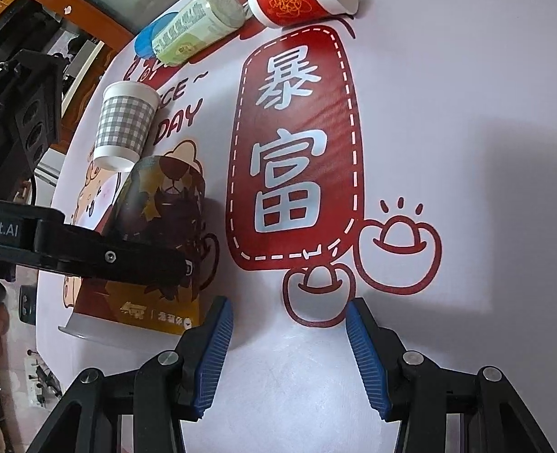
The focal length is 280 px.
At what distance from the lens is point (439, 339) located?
10.2cm

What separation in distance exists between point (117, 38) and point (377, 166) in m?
0.919

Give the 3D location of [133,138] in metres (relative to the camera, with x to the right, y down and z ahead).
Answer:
(-0.150, -0.092, 0.251)

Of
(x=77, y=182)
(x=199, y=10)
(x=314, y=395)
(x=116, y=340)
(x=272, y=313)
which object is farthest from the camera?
(x=77, y=182)

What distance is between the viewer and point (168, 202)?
14.7 centimetres

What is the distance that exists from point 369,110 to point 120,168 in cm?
26.3

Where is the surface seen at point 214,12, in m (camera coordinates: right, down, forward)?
(-0.069, -0.222, 0.222)

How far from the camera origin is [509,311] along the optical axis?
0.288 feet

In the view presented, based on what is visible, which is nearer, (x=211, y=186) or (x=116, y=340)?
(x=116, y=340)

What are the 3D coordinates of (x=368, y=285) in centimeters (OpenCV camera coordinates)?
(4.3, 2.8, 12.6)

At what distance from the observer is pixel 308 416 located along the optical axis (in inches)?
4.76

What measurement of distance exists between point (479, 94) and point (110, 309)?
225 mm

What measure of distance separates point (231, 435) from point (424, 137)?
211mm

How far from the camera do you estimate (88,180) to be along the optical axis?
378 mm

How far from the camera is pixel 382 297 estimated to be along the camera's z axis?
0.122 metres

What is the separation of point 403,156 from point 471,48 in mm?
105

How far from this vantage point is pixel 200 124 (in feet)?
0.774

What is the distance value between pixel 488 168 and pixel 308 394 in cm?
14.7

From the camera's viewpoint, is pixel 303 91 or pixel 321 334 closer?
pixel 321 334

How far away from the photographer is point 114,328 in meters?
0.104

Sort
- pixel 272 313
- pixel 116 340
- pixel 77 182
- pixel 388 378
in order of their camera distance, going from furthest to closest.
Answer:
pixel 77 182
pixel 272 313
pixel 116 340
pixel 388 378

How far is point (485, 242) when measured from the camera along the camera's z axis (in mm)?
102

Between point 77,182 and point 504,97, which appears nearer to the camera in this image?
point 504,97
